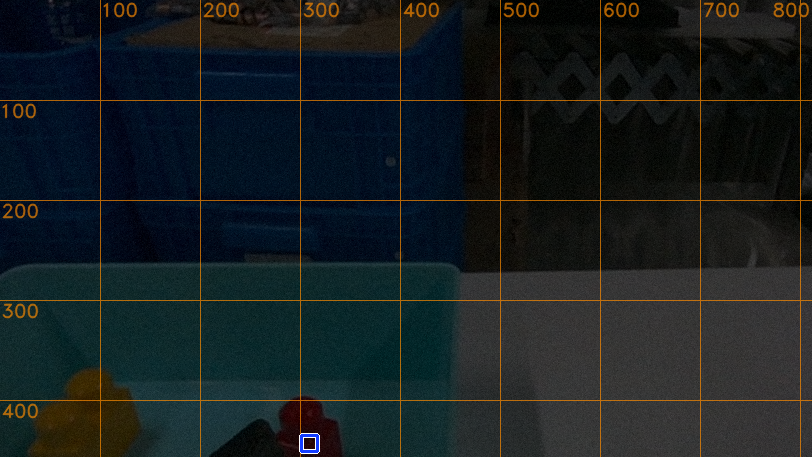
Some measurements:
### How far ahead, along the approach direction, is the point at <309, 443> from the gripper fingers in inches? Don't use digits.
Eight inches.

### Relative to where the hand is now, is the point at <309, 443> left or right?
Left.

